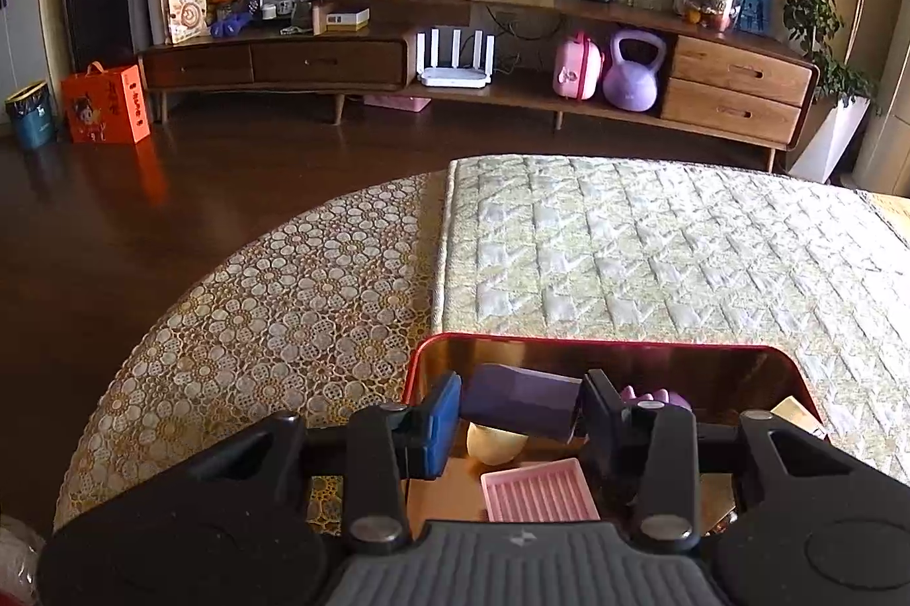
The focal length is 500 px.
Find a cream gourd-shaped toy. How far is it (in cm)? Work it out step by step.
Location: (495, 444)
Endpoints: (466, 441), (520, 454)
Size in the image = sqrt((520 - 466)^2 + (454 - 441)^2) = 56 px
Physical size: about 2.5 cm
Depth = focal length * physical size / size in the image = 500 * 2.5 / 56 = 22.3 cm
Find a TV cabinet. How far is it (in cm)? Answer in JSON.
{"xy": [461, 55], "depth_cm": 161.7}
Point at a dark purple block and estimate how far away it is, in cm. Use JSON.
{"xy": [520, 399], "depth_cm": 14.8}
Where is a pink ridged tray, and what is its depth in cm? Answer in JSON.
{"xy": [540, 492], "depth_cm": 18.6}
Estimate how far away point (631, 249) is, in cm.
38.1
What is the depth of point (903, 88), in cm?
133.8
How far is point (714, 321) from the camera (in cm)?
32.6
